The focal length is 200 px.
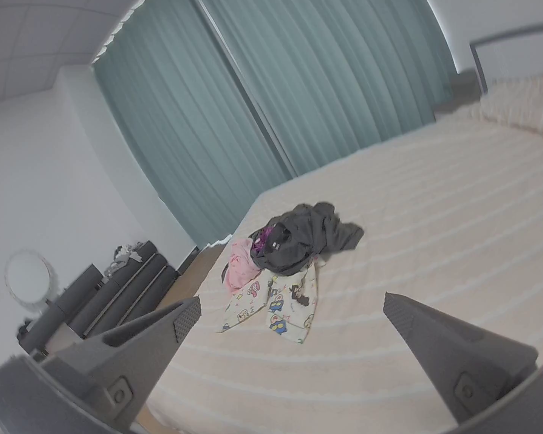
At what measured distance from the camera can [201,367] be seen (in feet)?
1.416

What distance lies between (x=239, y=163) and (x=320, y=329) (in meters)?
1.660

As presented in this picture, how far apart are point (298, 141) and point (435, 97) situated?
4.242ft

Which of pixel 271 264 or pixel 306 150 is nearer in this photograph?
pixel 271 264

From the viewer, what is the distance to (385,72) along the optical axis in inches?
44.23

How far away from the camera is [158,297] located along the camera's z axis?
1.785 meters

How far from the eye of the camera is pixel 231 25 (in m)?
1.161

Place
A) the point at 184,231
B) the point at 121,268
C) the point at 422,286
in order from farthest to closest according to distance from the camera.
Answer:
the point at 184,231
the point at 121,268
the point at 422,286

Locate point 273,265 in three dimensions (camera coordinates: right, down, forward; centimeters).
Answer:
(0.4, 13.2, 52.5)

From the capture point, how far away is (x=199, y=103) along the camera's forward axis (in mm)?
1579

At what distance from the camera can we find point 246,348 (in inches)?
16.91

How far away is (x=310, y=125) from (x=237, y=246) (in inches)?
48.85

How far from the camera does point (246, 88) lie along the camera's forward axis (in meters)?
1.403

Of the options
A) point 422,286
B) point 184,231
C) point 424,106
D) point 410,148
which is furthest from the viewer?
point 184,231

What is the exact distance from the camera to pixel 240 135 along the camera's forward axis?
5.437 ft

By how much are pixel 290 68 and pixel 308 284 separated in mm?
1553

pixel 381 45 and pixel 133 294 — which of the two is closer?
pixel 381 45

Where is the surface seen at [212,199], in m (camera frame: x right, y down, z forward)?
(-0.648, -0.190, 2.089)

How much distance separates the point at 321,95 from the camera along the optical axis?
1.339 metres

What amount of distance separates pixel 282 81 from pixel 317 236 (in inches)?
54.62

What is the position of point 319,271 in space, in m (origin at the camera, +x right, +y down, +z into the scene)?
(0.132, 0.153, 0.529)

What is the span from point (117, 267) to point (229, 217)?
1.262 meters

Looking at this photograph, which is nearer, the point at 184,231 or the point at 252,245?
the point at 252,245
